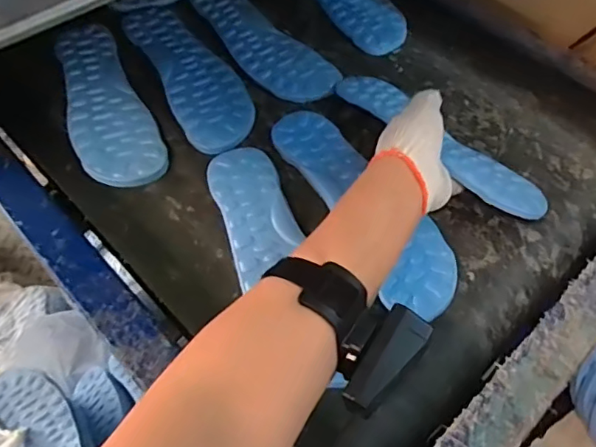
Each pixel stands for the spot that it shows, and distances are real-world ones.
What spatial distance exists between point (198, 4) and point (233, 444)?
597 millimetres

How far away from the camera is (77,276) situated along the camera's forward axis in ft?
1.573

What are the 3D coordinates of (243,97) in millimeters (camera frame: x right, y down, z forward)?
(-59, -140, 609)

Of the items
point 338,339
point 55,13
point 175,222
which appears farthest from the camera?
point 175,222

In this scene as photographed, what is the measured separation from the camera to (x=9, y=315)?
100.8 cm

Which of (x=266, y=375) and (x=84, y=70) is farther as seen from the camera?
(x=84, y=70)

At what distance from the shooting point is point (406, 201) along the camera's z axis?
1.246 ft

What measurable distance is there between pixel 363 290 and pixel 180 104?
35.3 cm

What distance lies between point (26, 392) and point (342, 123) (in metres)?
0.580

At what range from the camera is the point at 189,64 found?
0.641 metres

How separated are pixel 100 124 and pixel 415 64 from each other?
1.176 ft

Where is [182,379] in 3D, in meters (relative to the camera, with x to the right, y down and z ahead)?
(-0.057, 0.079, 0.280)

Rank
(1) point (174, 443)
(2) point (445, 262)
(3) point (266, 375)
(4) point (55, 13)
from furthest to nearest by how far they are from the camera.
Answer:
1. (2) point (445, 262)
2. (3) point (266, 375)
3. (1) point (174, 443)
4. (4) point (55, 13)

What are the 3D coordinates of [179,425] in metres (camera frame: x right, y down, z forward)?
(-0.055, 0.096, 0.261)

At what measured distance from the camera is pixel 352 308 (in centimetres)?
33.0

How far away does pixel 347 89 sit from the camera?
1.924ft

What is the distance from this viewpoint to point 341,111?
0.583 metres

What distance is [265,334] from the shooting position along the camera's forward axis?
299 mm

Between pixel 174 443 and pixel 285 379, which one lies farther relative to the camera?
pixel 285 379

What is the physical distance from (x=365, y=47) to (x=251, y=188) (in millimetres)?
253

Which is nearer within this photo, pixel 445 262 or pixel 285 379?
pixel 285 379

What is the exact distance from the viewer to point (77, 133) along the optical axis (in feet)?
1.914

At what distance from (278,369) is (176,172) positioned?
0.311 metres
